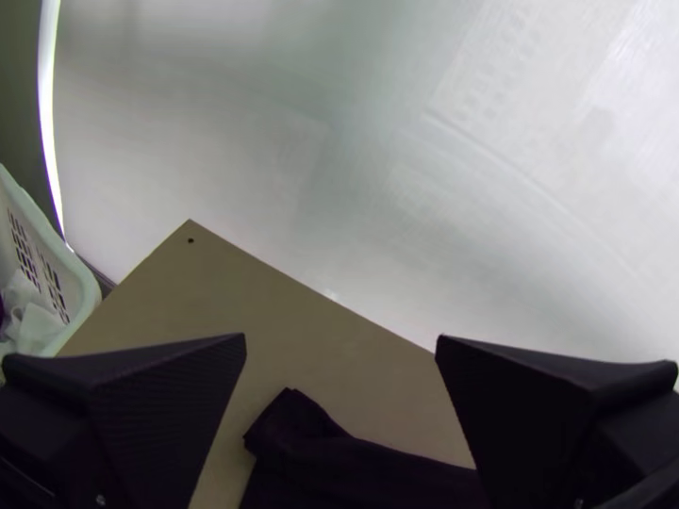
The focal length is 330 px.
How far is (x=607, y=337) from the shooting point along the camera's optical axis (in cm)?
31.7

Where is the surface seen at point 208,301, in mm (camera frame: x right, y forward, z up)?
(-125, 291, -44)

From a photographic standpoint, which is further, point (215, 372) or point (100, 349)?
point (100, 349)

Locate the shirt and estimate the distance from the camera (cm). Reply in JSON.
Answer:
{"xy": [354, 471], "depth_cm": 21.2}

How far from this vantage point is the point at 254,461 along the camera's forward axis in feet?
0.69

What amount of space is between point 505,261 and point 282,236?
0.829 ft

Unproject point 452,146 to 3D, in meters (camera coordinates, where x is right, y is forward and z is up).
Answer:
(0.099, 0.263, 0.095)

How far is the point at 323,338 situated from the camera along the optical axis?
312 mm

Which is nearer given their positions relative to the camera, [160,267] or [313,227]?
[160,267]

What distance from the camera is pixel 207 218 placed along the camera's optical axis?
0.40 meters

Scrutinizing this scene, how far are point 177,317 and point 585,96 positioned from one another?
410 millimetres

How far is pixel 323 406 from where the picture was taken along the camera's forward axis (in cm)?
26.3

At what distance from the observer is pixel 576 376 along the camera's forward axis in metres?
0.05

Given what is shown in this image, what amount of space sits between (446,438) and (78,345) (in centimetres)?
35.8

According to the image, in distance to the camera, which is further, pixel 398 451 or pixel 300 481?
pixel 398 451

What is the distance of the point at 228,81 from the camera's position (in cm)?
28.0

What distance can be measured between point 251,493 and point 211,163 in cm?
33.6

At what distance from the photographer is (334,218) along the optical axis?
1.135ft
